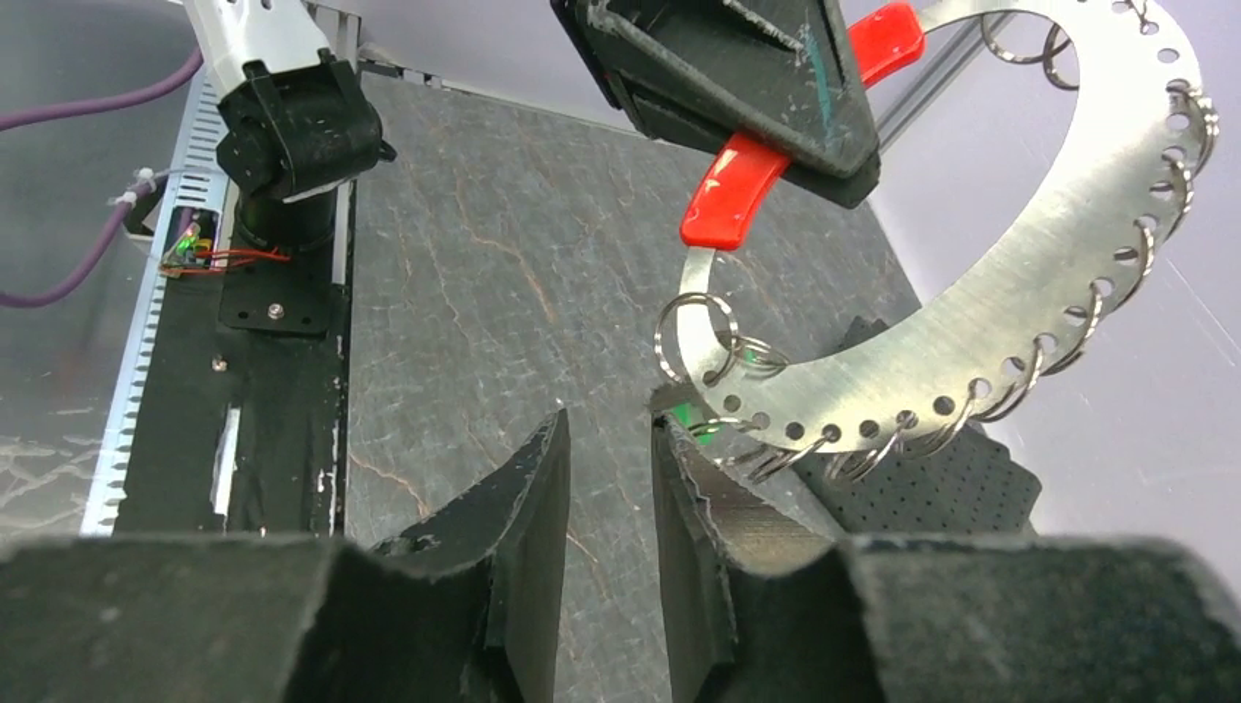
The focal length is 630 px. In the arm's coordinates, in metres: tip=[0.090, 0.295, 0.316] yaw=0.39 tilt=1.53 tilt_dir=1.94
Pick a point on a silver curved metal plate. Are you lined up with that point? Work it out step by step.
Silver curved metal plate: at (850, 388)
Spot straight below the gripper: (404, 661)
Error right in the image: about 0.045 m
Error up in the image: about 0.003 m
Image right, in the arm's axes = (cos(yaw), sin(yaw)) = (cos(0.39), sin(0.39)) = (0.925, 0.380)
Image up, in the arm's axes = (-sin(yaw), cos(yaw)) = (-0.380, 0.925)
Move = error right * image right + error up * image up = 0.045 * (0.925, 0.380) + 0.003 * (-0.380, 0.925) = (0.040, 0.020) m
New position = tip + move = (0.090, 0.295) + (0.040, 0.020) = (0.130, 0.315) m
Distance to move = sqrt(0.040^2 + 0.020^2) = 0.045 m
Lined up (within 0.02 m)? 0.045 >= 0.02, so no
